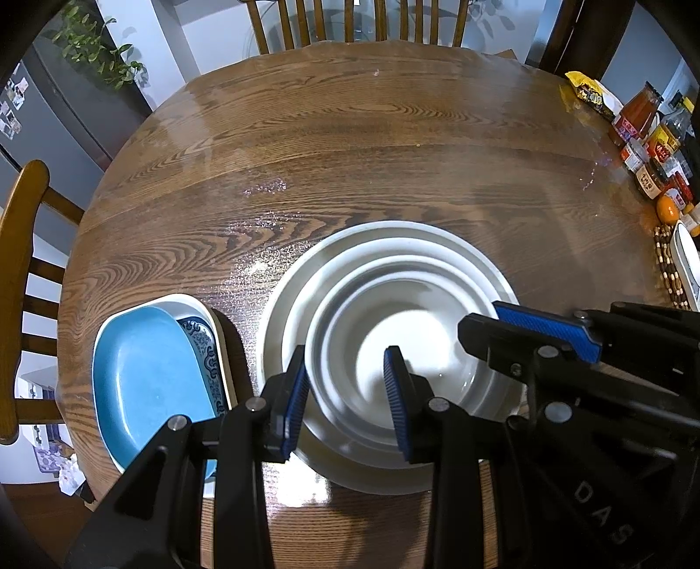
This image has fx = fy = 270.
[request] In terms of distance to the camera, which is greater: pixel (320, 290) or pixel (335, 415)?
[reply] Pixel (320, 290).
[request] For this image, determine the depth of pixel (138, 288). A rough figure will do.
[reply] 20 centimetres.
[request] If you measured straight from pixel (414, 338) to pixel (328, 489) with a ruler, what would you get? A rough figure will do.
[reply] 12 centimetres.
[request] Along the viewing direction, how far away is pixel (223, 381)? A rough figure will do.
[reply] 15 centimetres.
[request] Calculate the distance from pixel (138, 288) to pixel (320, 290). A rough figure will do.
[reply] 20 centimetres.
